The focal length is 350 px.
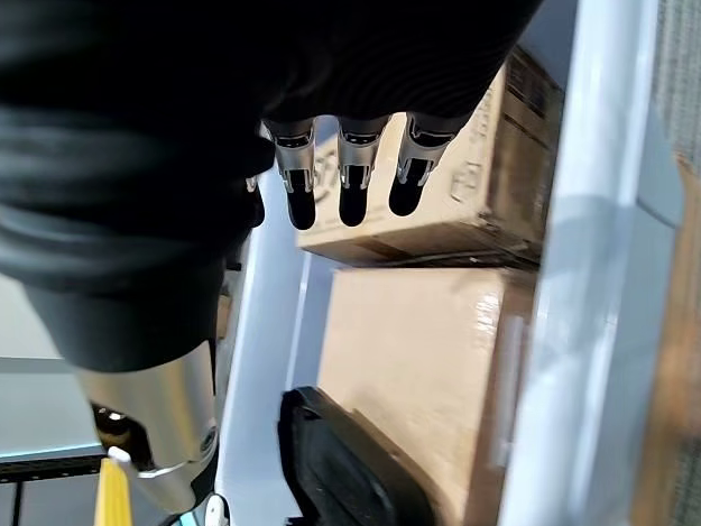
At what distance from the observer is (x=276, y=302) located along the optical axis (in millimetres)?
458

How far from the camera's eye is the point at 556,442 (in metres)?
0.15

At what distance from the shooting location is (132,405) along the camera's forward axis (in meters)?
0.07

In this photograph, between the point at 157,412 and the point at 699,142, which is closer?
the point at 157,412

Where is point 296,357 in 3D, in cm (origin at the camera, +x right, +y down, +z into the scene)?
(-7.3, 12.7, 46.6)

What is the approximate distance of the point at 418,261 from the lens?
0.38 meters

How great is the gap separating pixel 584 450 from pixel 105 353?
7.27 inches

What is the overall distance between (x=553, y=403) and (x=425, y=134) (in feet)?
0.41

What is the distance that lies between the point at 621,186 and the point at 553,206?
26mm

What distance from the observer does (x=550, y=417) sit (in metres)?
0.15

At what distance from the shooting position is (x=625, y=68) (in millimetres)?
158

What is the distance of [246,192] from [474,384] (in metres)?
0.25

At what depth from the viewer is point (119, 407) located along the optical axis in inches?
2.61

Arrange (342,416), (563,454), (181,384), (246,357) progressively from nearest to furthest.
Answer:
(181,384)
(563,454)
(342,416)
(246,357)

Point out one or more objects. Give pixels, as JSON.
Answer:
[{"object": "printed carton", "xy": [487, 197]}]

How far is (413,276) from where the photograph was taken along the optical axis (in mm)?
325

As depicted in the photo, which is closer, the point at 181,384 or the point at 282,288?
the point at 181,384

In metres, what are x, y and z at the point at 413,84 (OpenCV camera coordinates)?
(0.013, -0.038, 0.079)
